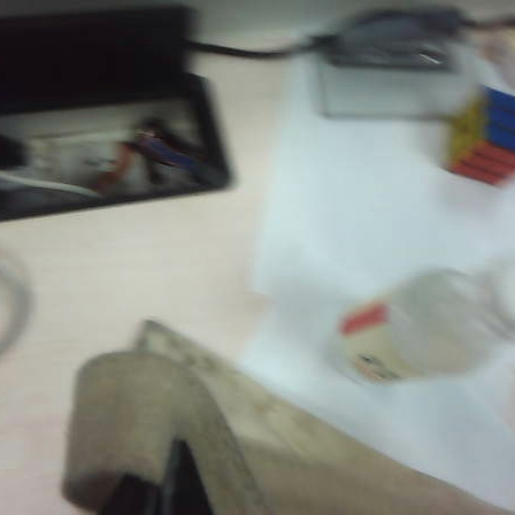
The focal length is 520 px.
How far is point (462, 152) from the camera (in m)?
0.473
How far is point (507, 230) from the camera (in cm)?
49.0
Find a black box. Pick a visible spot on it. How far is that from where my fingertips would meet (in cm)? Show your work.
Where the fingertips would meet: at (166, 449), depth: about 9.5 cm
Black box: at (32, 81), depth: about 42.7 cm
Forward = object depth - fingertip depth = 42.7 - 9.5 = 33.2 cm
Right of the fingertips: about -14.2 cm
Down from the fingertips: about -16.8 cm
Total distance = sqrt(forward^2 + right^2 + down^2) = sqrt(33.2^2 + (-14.2)^2 + (-16.8)^2) = 39.8 cm
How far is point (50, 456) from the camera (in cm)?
37.1
